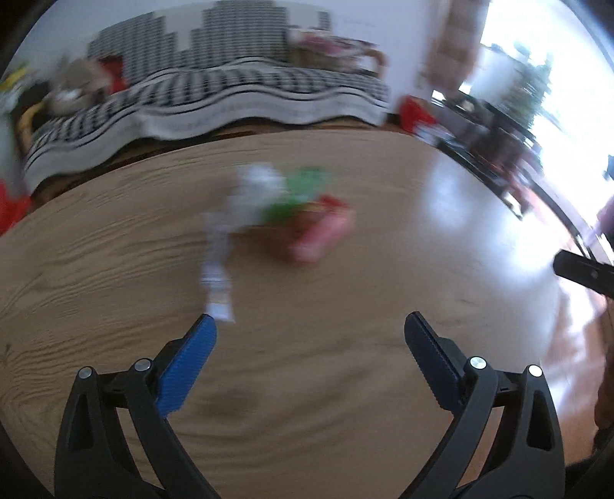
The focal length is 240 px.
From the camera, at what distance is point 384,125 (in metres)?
1.879

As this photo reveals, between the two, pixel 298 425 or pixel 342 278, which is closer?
pixel 298 425

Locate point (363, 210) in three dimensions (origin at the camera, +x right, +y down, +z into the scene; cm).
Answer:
(6.6, -4.5, 27.7)

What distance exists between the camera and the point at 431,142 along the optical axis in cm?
178.5

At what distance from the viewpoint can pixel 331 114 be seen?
87.8 centimetres

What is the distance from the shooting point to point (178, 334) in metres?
0.155

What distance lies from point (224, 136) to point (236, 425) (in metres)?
0.872

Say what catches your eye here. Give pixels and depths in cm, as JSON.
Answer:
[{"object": "tabletop", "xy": [115, 250], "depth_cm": 19.3}, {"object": "black-and-white patterned cover", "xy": [246, 85], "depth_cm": 67.1}, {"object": "round wooden table", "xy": [115, 269], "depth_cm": 17.9}]

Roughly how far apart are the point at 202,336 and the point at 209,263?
11.9cm

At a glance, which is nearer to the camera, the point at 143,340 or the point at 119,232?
the point at 143,340

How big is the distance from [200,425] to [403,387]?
0.499 ft

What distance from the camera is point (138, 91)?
22.37 inches

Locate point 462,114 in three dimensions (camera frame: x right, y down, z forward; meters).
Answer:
(1.612, -1.397, 1.779)

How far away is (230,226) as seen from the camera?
23.4cm

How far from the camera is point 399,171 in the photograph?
14.29 inches

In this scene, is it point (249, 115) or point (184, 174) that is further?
point (249, 115)

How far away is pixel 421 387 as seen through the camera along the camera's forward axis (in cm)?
14.8
